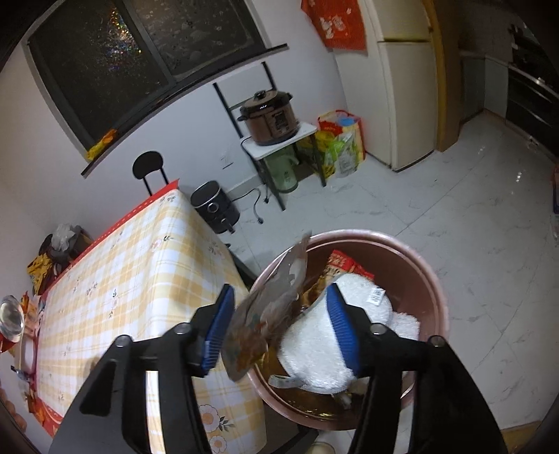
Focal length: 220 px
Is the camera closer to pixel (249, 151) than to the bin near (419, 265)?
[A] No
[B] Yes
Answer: A
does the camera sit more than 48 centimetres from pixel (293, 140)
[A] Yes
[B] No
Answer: A
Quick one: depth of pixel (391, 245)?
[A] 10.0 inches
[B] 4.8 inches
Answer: A
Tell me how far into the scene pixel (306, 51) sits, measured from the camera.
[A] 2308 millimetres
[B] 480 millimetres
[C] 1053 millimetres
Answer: C
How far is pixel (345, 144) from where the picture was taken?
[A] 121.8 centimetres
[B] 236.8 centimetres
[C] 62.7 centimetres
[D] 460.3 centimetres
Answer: A
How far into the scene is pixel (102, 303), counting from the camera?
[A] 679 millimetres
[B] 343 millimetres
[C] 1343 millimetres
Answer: B
